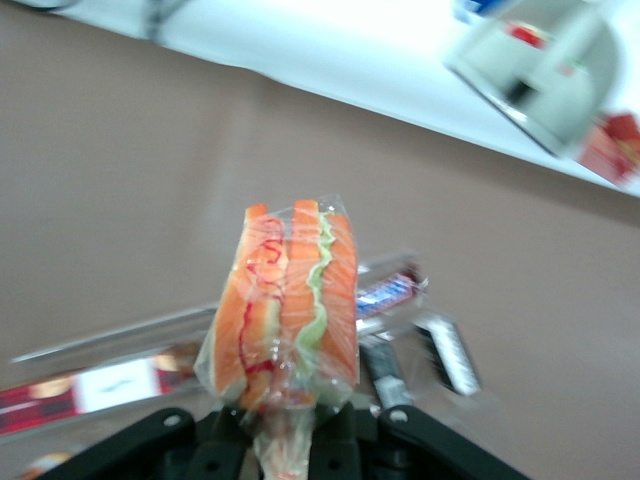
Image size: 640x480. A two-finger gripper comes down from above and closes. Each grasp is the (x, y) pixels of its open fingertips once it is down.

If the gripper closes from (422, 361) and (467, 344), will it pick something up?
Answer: Yes

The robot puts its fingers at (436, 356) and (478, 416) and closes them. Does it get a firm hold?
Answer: No

